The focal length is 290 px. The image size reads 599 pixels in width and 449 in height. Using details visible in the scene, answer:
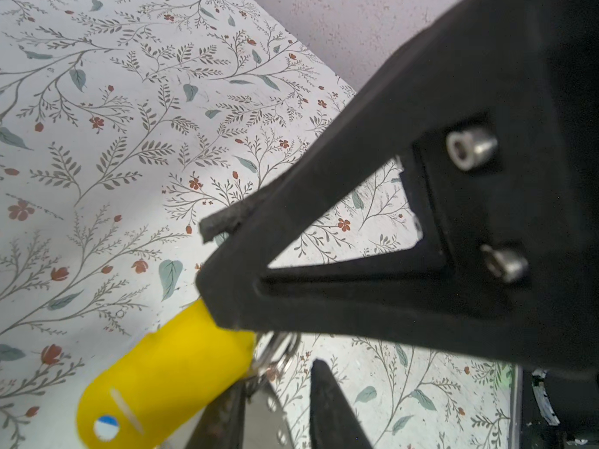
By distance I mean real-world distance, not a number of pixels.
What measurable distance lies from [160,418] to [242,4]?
0.602 meters

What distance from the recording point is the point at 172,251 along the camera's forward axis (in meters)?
0.256

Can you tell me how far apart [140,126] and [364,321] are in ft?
1.051

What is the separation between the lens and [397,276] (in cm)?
7.6

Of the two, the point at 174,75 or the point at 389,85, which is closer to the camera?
the point at 389,85

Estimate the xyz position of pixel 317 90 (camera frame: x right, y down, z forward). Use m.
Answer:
(0.027, -0.209, 0.476)

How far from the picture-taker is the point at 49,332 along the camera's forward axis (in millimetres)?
193

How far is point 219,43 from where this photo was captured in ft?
1.383

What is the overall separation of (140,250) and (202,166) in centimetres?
10.8

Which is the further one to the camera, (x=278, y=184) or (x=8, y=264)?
(x=8, y=264)

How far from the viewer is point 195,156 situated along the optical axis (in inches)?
12.26

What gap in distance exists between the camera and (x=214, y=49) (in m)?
0.409

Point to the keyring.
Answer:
(172, 382)

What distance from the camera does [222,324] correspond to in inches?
2.85

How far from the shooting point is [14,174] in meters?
0.224

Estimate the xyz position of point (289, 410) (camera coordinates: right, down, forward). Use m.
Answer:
(-0.010, 0.141, 0.244)

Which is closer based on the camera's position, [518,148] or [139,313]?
[518,148]

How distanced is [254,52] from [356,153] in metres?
0.473
